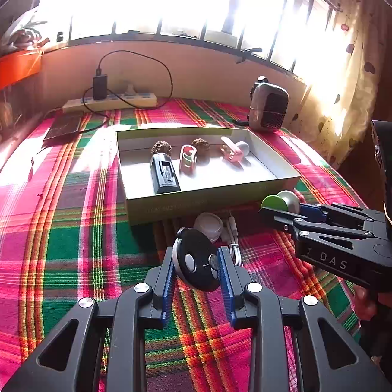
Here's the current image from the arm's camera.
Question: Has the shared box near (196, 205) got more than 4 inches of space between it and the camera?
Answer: Yes.

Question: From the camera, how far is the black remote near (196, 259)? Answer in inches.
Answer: 4.1 inches.

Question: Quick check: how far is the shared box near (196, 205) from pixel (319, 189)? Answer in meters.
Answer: 0.268 meters.

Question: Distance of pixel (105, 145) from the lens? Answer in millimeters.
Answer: 274 millimeters.

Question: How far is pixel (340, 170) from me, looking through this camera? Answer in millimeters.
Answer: 757 millimeters.

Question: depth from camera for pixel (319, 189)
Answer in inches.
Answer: 12.0 inches.

